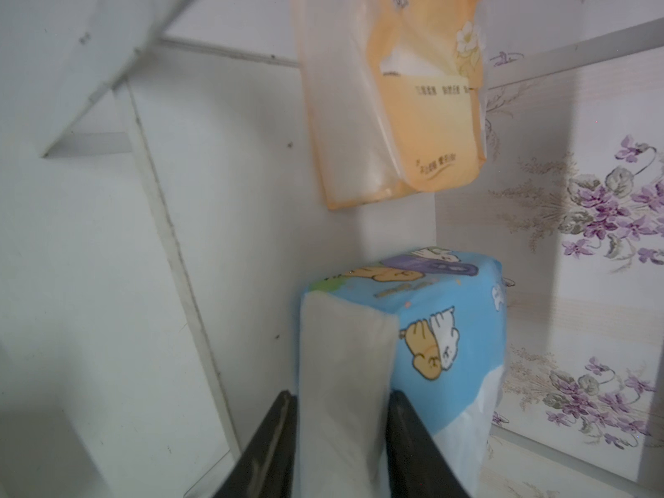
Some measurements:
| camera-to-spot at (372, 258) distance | 159 millimetres. |
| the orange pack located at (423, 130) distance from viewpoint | 111 millimetres. |
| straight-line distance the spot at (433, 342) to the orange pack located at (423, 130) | 77 millimetres. |
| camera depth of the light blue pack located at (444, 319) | 106 millimetres. |
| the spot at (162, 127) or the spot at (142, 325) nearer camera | The spot at (162, 127). |
